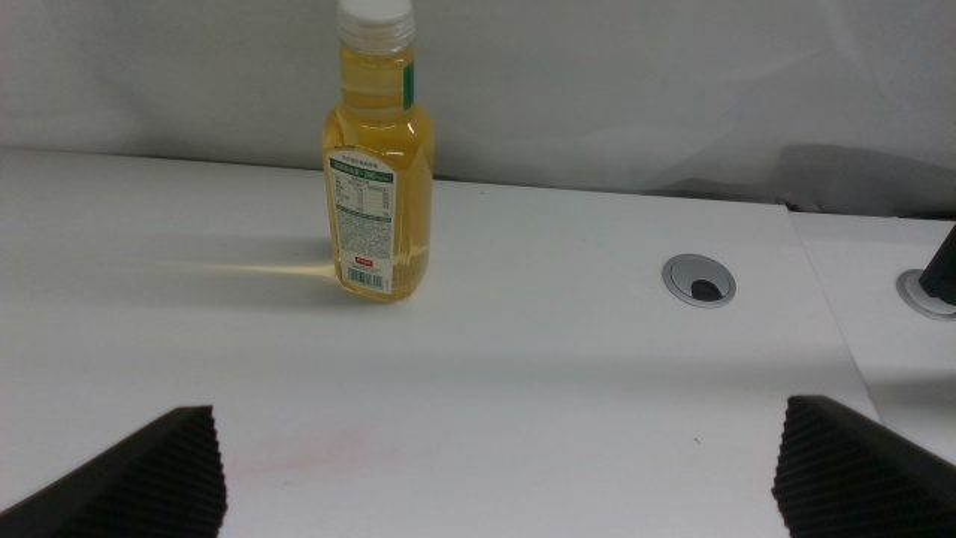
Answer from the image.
Which gripper side, left or right, should face the round grommet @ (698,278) for a sideways push, as the camera sees it?
1: left
2: right
Answer: 2
If a gripper meant to grasp the rightmost of the round grommet or the bottle @ (380,129) in the image slipped onto the other one, which did it end up grasping?
1: the round grommet
2: the bottle
Answer: 2
